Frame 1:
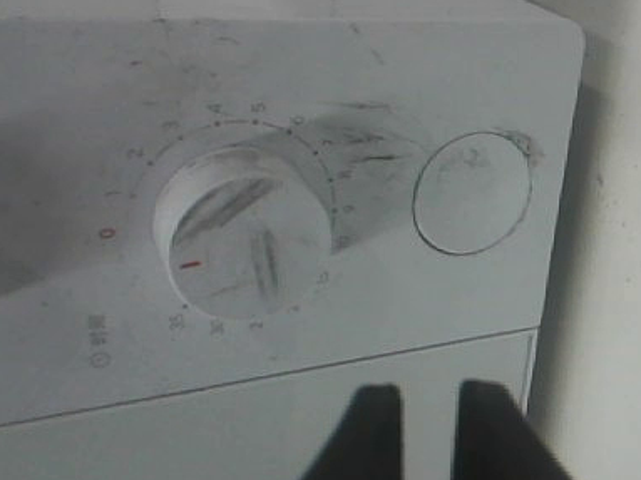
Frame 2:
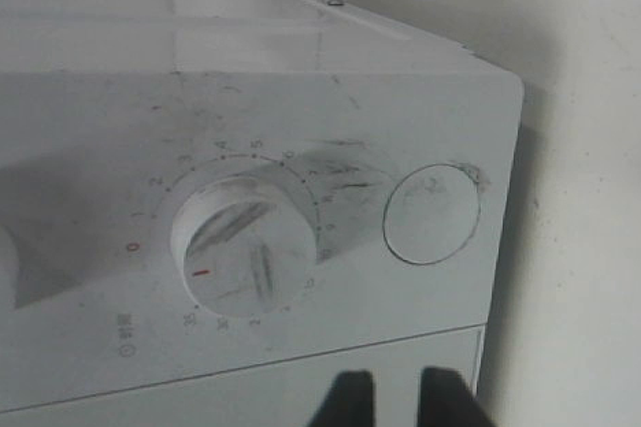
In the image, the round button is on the right.
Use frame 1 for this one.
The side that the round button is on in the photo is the right.
